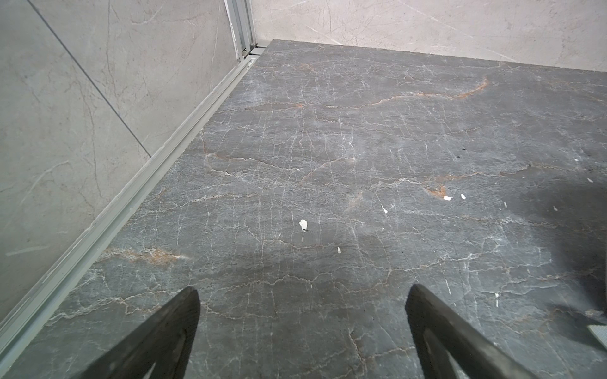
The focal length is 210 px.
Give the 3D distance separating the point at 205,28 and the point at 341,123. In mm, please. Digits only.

267

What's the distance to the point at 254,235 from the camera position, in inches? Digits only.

6.7

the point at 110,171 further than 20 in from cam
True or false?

False.

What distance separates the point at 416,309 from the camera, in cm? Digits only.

8.4

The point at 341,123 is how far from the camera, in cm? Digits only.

24.5

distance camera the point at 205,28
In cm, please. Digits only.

33.0

